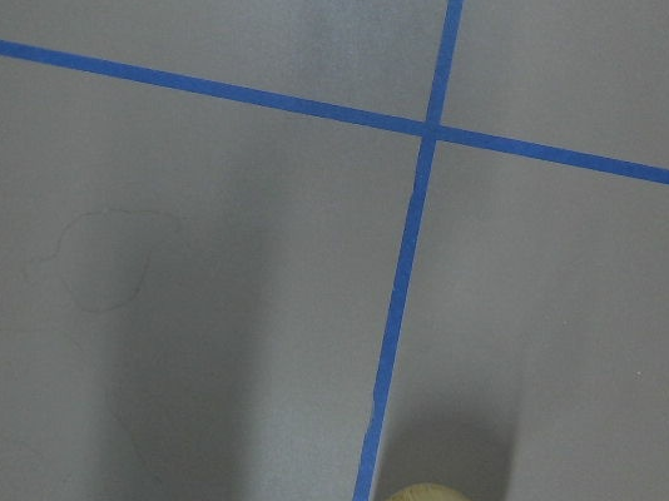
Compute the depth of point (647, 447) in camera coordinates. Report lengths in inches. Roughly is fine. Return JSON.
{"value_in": 15}
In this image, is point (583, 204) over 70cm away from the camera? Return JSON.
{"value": false}
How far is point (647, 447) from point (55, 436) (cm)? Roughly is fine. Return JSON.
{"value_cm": 39}
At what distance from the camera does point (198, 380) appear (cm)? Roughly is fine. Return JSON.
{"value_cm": 38}
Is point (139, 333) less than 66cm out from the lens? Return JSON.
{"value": true}
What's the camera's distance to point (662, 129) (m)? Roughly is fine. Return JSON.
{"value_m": 0.40}
